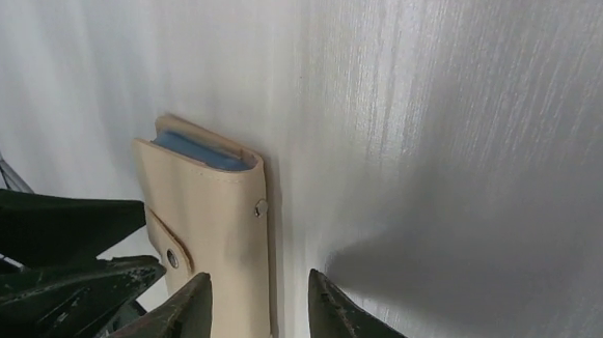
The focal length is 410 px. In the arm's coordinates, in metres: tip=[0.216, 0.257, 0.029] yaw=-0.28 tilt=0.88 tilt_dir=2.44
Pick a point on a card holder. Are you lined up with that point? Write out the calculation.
Card holder: pixel (204, 210)
Where the gripper would land if lowered vertically: (293, 261)
Error right in the image ≈ -0.030 m
Error up in the image ≈ 0.016 m
Image right, in the arm's axes = (cos(yaw), sin(yaw)) = (cos(-0.28), sin(-0.28)) = (0.961, -0.276)
Image up, in the arm's axes = (-sin(yaw), cos(yaw)) = (0.276, 0.961)
Move = error right × image right + error up × image up = -0.030 × (0.961, -0.276) + 0.016 × (0.276, 0.961) = (-0.024, 0.024) m
Target = tip + move = (0.216, 0.257) + (-0.024, 0.024) = (0.192, 0.281) m
Distance to move = √((-0.024)² + 0.024²) = 0.034 m
Lined up (within 0.02 m)? 0.034 ≥ 0.02, so no
